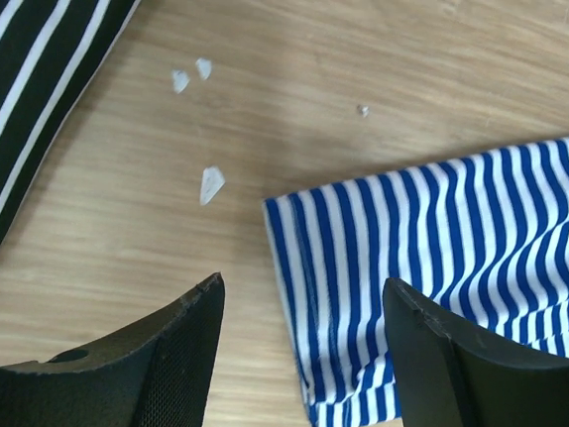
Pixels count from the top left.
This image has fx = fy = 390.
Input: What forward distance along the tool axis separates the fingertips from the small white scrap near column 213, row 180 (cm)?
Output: 4.2 centimetres
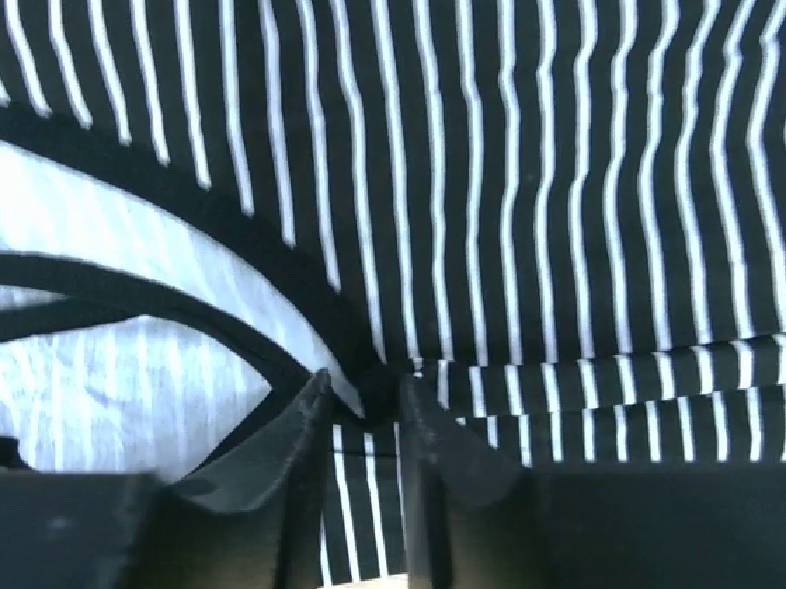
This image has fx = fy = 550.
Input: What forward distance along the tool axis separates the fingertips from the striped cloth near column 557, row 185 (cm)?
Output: 3.9 centimetres
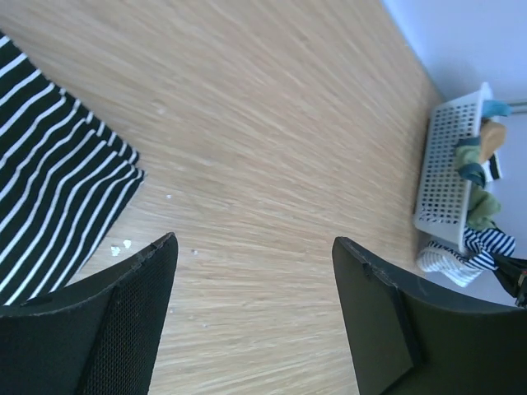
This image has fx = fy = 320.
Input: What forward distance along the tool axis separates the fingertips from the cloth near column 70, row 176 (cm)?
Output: 6.4 centimetres
